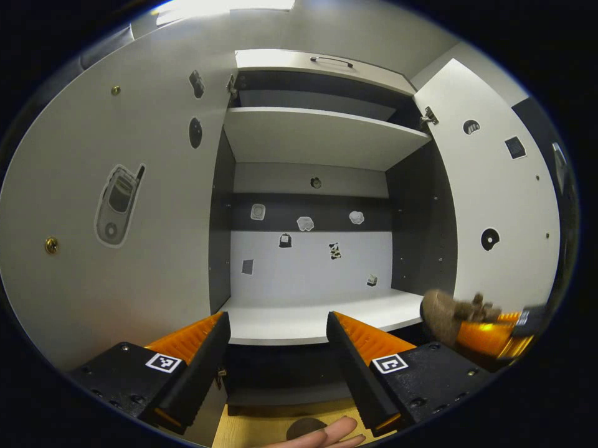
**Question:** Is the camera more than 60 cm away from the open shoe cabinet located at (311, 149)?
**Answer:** no

